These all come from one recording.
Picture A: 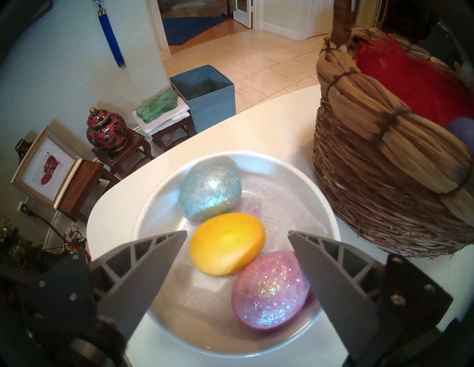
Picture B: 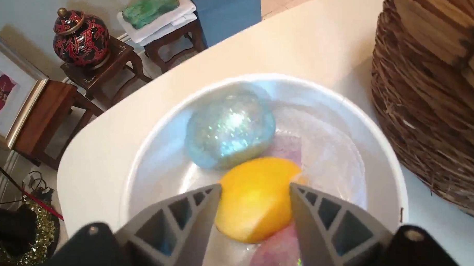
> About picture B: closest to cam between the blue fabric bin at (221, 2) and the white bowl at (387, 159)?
white bowl
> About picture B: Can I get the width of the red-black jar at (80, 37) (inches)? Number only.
8.0
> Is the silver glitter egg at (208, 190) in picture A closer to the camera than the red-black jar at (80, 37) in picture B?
yes
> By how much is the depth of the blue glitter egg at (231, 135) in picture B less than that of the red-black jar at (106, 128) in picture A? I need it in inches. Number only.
26.6
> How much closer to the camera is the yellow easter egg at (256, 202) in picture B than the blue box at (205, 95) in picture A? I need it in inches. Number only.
36.4
